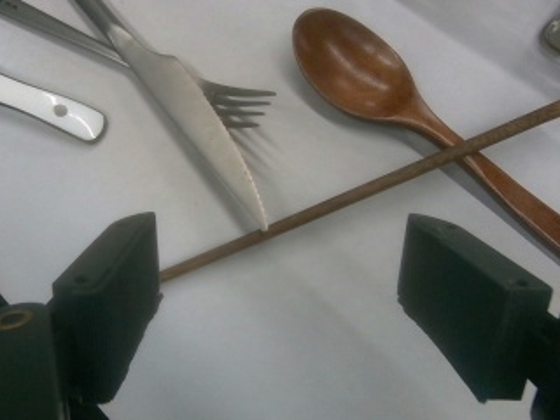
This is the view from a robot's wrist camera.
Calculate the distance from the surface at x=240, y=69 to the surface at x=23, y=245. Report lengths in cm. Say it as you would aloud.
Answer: Fourteen centimetres
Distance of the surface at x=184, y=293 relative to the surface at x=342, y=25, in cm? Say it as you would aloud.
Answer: Fourteen centimetres
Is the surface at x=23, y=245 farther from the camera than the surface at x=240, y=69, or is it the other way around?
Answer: The surface at x=240, y=69
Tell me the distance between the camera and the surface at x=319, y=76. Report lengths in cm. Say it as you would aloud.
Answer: Eighteen centimetres
